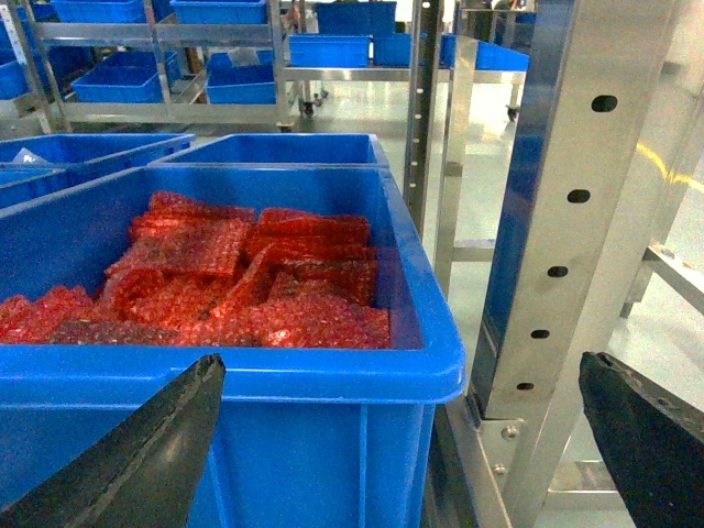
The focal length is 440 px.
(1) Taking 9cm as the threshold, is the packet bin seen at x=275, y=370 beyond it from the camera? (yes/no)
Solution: Yes
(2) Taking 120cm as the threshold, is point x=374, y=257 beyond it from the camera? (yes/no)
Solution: No
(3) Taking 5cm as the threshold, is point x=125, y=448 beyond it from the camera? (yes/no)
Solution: Yes
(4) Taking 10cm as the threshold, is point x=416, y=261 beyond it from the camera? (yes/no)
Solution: Yes
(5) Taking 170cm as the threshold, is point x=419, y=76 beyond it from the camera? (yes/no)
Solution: No
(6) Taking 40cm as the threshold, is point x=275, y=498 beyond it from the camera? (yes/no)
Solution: No
